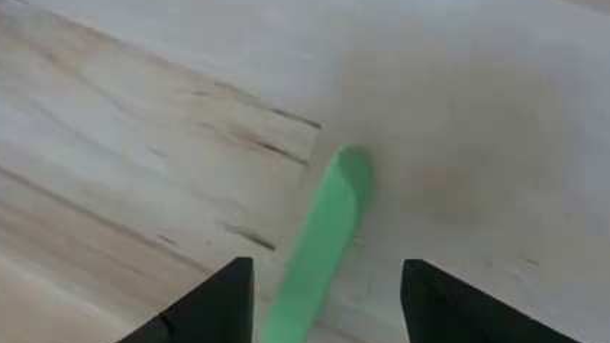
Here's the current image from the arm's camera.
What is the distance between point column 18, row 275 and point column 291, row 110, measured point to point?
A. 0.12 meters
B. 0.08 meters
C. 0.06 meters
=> A
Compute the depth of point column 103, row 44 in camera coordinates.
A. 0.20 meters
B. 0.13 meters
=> B
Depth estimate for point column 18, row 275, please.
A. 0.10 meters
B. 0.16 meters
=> B
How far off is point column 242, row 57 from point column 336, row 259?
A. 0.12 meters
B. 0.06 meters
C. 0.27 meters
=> B
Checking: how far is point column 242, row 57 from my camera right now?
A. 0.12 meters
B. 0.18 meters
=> A
